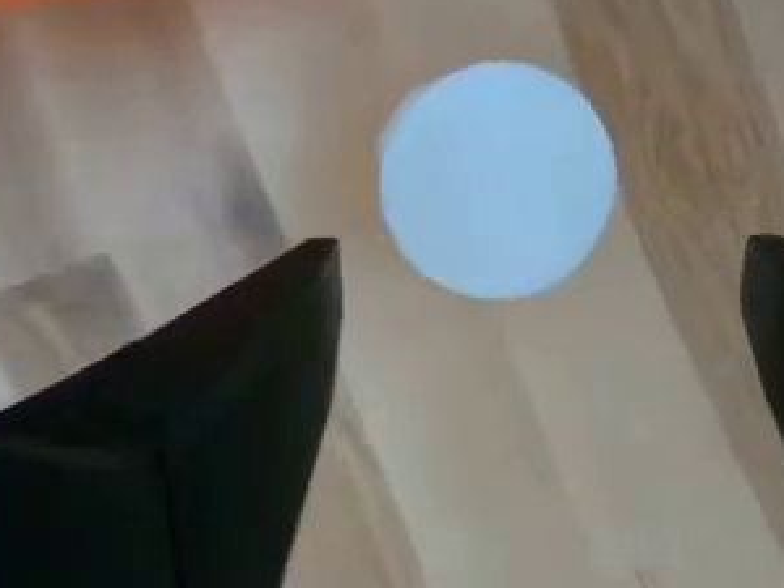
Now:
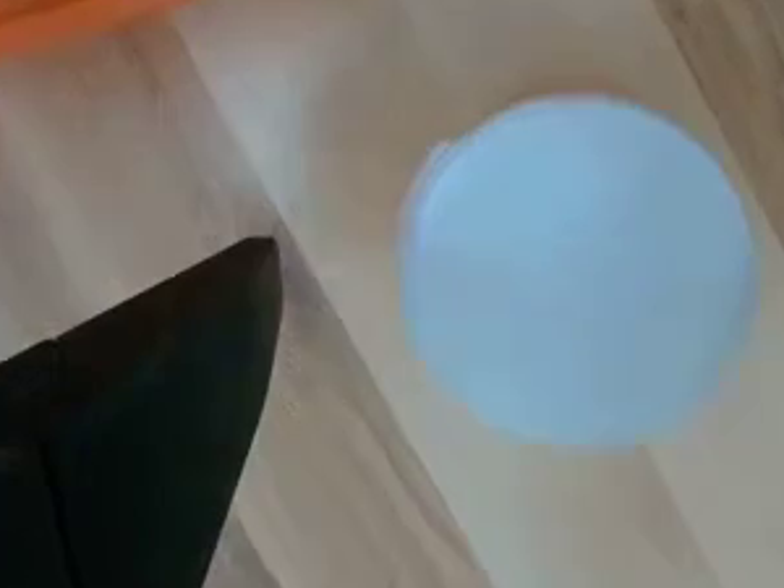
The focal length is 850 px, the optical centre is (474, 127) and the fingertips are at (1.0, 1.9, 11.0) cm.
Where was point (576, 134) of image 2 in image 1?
[510, 95]
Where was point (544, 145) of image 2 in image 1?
[487, 102]
